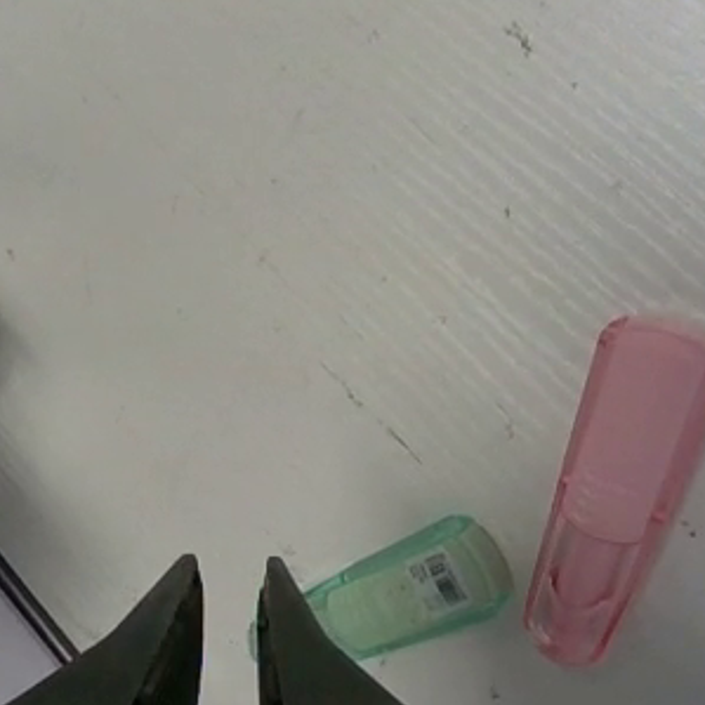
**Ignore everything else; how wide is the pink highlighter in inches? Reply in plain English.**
Probably around 1.0 inches.

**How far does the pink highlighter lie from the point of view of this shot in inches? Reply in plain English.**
Depth: 7.6 inches.

